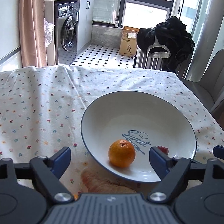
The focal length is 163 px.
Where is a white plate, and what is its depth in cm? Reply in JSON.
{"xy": [112, 107], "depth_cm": 32.5}
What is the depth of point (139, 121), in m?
0.326
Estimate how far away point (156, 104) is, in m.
0.341
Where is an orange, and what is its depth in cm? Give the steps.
Position in the image: (121, 156)
Edges: (108, 150), (135, 157)
Size in the image = sqrt((135 - 108)**2 + (157 - 150)**2) = 28 px
Real size ~ 4.1 cm
Depth = focal length * real size / size in the image = 163 * 4.1 / 28 = 23.9 cm
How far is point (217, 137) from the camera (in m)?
0.326
